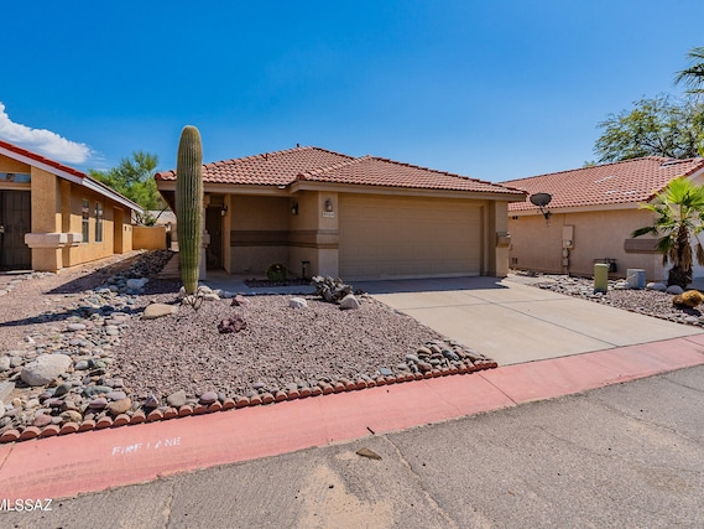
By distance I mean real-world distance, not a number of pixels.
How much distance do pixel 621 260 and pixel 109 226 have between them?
22.3 metres

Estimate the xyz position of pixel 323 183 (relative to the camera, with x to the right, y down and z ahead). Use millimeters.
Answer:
(-788, -2209, 10738)

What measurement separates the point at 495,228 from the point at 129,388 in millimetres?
12468

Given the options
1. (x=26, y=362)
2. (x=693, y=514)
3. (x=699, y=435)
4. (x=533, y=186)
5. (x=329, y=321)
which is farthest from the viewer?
(x=533, y=186)

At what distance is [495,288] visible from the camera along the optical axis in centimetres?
1138

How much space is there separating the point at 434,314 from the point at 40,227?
1149 centimetres

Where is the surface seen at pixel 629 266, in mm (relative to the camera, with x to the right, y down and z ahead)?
(10058, 87, 14565)

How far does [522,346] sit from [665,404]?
190cm

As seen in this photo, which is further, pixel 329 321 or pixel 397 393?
pixel 329 321

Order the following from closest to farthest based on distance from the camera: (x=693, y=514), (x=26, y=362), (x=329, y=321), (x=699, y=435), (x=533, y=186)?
1. (x=693, y=514)
2. (x=699, y=435)
3. (x=26, y=362)
4. (x=329, y=321)
5. (x=533, y=186)

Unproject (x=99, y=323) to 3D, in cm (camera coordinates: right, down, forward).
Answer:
(-398, 94, 606)

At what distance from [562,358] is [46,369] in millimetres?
6396

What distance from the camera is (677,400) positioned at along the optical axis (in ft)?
14.6

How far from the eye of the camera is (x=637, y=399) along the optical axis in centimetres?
446

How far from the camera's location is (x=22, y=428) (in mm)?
3239

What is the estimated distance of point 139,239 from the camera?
26901 mm

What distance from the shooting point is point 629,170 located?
1790 cm

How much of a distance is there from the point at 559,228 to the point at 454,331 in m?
13.2

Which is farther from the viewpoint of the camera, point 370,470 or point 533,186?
point 533,186

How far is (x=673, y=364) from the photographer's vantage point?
563 cm

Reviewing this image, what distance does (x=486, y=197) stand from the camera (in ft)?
43.2

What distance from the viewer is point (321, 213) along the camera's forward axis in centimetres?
1110

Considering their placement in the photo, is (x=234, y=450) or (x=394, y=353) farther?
(x=394, y=353)
